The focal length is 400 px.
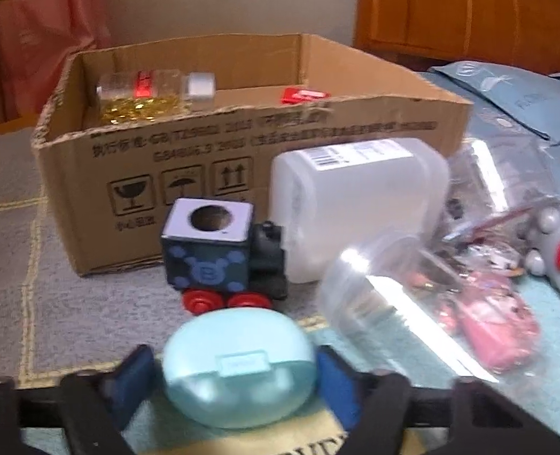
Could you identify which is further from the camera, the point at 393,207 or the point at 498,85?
the point at 498,85

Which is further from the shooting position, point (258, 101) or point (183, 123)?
point (258, 101)

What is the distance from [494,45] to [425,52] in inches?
12.80

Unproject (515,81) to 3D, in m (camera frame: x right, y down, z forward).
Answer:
(0.637, -0.398, 0.880)

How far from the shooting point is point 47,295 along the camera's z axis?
0.174 meters

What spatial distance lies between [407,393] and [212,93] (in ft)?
0.881

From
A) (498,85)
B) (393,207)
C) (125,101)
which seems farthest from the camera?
(498,85)

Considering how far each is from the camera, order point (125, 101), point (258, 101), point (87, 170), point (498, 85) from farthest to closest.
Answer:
1. point (498, 85)
2. point (258, 101)
3. point (125, 101)
4. point (87, 170)

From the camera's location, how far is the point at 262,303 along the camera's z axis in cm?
16.2

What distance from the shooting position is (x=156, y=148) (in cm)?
16.3

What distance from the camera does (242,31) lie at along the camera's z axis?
102.2 cm

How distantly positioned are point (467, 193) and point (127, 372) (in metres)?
0.193

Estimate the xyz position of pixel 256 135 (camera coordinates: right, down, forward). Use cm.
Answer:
(-1.0, -4.3, 18.1)

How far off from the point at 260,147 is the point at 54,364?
5.39 inches

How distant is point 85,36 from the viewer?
0.624m

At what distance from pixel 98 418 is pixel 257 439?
0.257ft

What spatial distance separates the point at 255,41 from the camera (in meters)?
0.390

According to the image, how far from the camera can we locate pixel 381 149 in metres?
0.189

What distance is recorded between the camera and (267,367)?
0.127 m

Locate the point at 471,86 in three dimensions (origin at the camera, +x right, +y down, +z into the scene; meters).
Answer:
(0.527, -0.386, 0.948)

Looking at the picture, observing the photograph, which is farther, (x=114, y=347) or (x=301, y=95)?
(x=301, y=95)

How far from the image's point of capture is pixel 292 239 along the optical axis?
0.604 ft

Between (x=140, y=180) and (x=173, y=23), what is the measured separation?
95.6 centimetres
